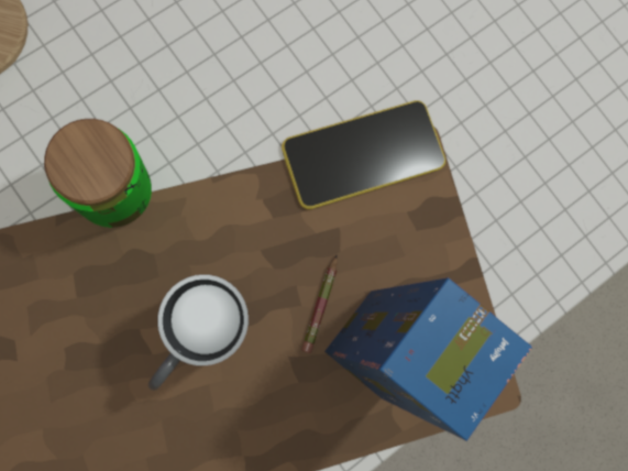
[request] How far apart, point to point, are the pencil @ <320, 307> and the phone @ <362, 154>? Use cm.
[reply] 15.4
[request] What's the depth of the phone @ <362, 154> in this frame? Use cm.
[reply] 63.5
[request] Roughly how far is the box @ <430, 352> from the mug @ <199, 324> in the actual scene? Use cm.
[reply] 25.7
